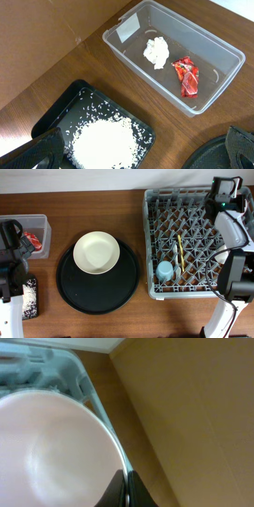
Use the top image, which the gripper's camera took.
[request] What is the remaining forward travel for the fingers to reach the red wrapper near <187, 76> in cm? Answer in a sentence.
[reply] The red wrapper near <187, 76> lies ahead of the gripper tips, along the gripper axis, by 32.1 cm.
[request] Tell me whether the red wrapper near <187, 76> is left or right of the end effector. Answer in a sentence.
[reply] Horizontally, the red wrapper near <187, 76> is offset from the gripper to the right.
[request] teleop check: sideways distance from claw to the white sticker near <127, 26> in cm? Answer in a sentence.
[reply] Taken left-right from the claw, the white sticker near <127, 26> is located 5.6 cm to the left.
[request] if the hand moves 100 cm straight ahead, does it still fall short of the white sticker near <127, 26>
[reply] no
